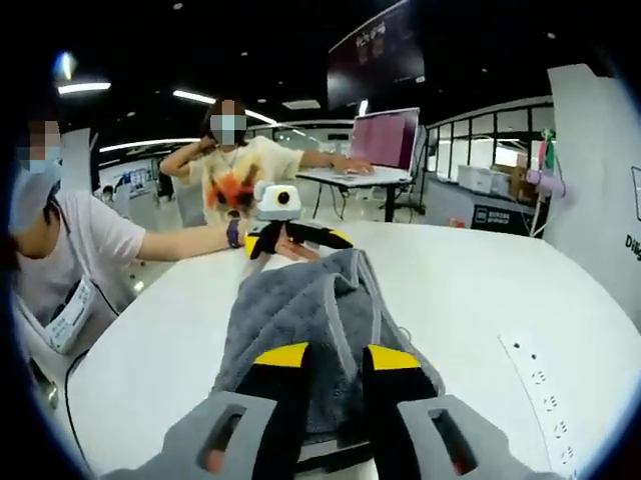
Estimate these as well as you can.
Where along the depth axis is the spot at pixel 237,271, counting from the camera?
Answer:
36.2 centimeters.
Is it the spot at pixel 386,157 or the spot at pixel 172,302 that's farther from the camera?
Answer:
The spot at pixel 386,157.
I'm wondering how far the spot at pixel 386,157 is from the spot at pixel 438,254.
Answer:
43.6 centimeters.
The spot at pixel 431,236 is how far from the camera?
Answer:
53.0 centimeters.
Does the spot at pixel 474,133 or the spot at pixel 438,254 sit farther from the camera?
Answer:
The spot at pixel 474,133.
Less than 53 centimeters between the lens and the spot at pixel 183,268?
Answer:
Yes.
